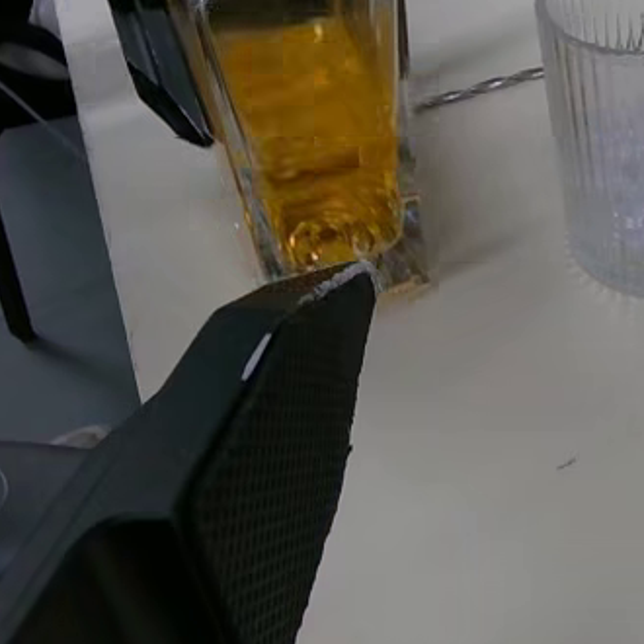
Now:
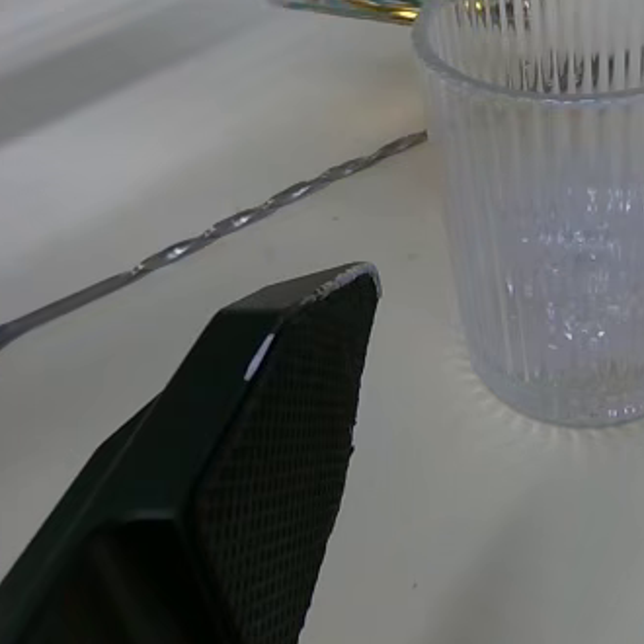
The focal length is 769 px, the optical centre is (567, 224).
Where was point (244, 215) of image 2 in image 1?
[462, 98]
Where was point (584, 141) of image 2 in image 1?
[634, 90]
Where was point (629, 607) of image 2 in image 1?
[620, 413]
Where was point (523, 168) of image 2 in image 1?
[598, 101]
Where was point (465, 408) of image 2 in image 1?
[565, 264]
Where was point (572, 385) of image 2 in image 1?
[631, 262]
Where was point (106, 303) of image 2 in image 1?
hidden
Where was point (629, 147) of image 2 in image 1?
out of view
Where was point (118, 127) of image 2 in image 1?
hidden
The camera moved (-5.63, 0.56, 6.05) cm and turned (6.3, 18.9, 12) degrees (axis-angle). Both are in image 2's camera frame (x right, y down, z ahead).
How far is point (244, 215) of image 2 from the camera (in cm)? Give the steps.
Same point in image 1: (462, 98)
Lens distortion: small
Corrected for the turn = (462, 98) rotated by (-6.3, -18.9, -12) degrees = (167, 230)
Parallax in x = 167 - 244 = -77 px
Pixels from centre = 167 - 567 = -400 px
Depth = (focal length * move right - pixels from centre * move ahead) / parallax = (769 * (-5.63) - (-400) * 6.05) / (-77) = (-4329.47 - (-2420)) / (-77) = -1909.47 / (-77) = 24.8 cm
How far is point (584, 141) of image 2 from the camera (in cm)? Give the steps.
Same point in image 1: (634, 90)
Lens distortion: small
Corrected for the turn = (634, 90) rotated by (-6.3, -18.9, -12) degrees = (357, 189)
Parallax in x = 357 - 584 = -227 px
Pixels from centre = 357 - 567 = -210 px
Depth = (focal length * move right - pixels from centre * move ahead) / parallax = (769 * (-5.63) - (-210) * 6.05) / (-227) = (-4329.47 - (-1270.5)) / (-227) = -3058.97 / (-227) = 13.5 cm
